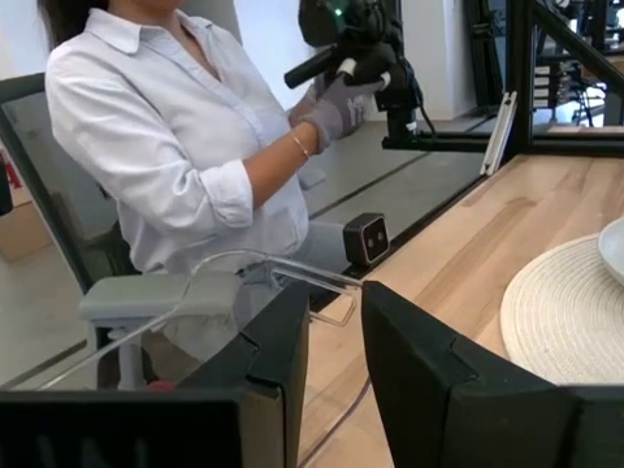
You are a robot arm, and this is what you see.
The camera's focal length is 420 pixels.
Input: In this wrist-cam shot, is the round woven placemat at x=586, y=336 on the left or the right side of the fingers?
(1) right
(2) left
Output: 1
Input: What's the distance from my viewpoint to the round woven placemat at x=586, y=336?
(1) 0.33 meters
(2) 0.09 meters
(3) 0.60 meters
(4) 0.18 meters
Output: 1
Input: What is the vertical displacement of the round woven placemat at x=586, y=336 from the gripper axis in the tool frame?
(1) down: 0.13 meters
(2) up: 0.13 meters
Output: 1
